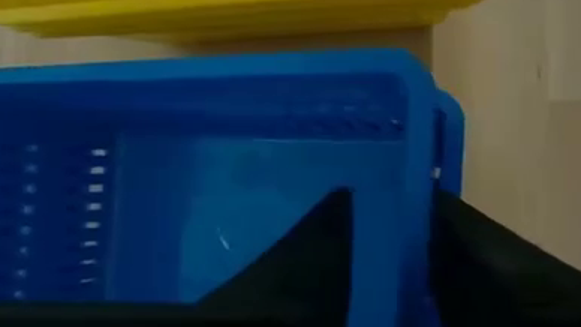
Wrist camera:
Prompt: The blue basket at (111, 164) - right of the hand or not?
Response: No

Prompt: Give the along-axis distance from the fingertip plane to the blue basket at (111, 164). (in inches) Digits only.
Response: 3

